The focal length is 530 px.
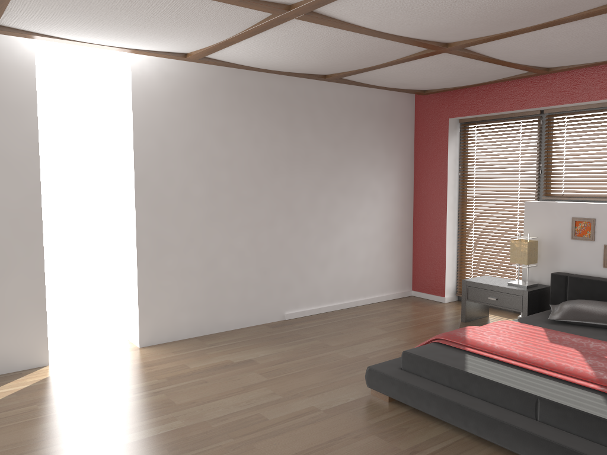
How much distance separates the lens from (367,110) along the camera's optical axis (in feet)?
19.1

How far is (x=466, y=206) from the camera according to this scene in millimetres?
5970

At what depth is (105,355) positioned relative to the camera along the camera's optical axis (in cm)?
424

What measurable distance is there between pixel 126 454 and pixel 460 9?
2.93 metres

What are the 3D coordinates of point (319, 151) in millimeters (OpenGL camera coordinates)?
(163, 785, -5457)

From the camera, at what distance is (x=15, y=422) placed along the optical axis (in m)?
3.07

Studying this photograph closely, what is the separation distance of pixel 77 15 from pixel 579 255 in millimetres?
4384

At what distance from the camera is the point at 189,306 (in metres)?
4.69

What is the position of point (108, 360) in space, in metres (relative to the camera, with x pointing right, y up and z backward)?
(-1.53, -1.05, -4.13)

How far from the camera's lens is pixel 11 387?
3587 mm

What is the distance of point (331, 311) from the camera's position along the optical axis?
5.67 m

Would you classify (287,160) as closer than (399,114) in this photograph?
Yes

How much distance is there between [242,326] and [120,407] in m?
1.87

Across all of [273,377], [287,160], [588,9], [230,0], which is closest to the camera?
[230,0]

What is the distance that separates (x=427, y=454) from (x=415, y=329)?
2.34m

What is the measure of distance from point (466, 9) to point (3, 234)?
3.41 meters

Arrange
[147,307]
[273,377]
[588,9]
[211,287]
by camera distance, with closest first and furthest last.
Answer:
[588,9] → [273,377] → [147,307] → [211,287]

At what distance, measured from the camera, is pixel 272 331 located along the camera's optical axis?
4923mm

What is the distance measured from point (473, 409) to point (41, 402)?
263 centimetres

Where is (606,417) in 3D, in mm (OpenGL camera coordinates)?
(1390, -875, -2414)

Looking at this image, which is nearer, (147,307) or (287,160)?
(147,307)

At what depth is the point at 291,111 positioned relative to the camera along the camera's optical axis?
5212 mm

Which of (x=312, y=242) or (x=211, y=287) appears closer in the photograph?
(x=211, y=287)
